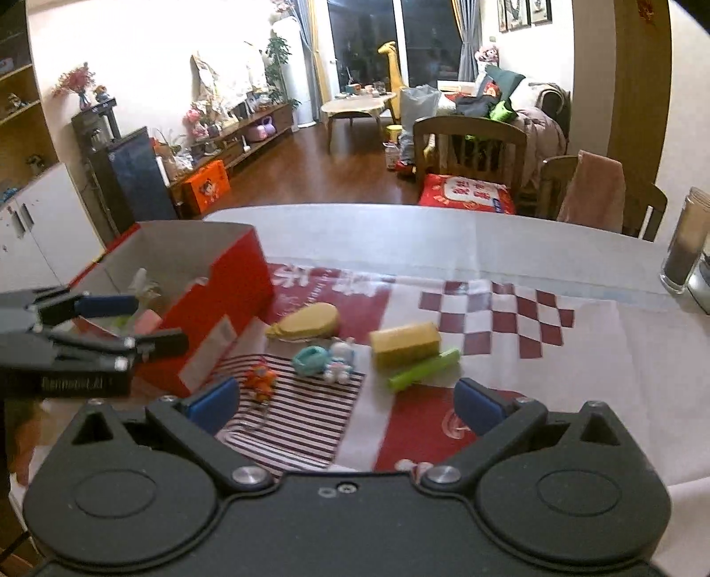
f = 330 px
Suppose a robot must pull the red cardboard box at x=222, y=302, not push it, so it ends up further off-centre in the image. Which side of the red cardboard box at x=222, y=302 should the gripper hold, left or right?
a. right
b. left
b
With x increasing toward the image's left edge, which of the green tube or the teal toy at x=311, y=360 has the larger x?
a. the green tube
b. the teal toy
b
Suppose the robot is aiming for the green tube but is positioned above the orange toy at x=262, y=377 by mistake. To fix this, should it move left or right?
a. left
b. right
b
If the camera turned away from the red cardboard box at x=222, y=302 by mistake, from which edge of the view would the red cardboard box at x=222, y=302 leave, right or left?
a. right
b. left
b
